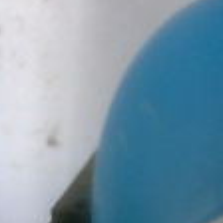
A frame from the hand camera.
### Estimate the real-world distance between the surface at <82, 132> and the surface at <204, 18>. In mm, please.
213 mm

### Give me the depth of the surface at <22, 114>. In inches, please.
12.1 in

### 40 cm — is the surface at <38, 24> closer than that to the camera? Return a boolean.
true

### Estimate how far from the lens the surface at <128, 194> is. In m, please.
0.086 m

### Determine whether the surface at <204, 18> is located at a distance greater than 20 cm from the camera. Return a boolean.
false

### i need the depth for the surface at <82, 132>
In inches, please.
11.7 in

